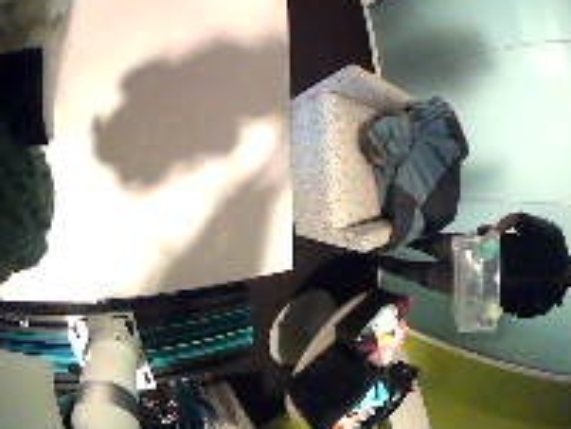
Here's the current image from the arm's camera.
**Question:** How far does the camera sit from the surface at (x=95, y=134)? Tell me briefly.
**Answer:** The z-distance from the camera to the surface at (x=95, y=134) is 227 millimeters.

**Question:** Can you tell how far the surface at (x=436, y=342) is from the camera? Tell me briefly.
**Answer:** The distance from the camera to the surface at (x=436, y=342) is 1435 millimeters.

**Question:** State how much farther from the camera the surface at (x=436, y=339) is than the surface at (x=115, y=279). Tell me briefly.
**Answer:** The front-to-back separation from the surface at (x=115, y=279) back to the surface at (x=436, y=339) is 1278 millimeters.

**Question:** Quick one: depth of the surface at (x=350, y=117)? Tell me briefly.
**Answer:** Looking through the camera, the surface at (x=350, y=117) is about 956 millimeters away.

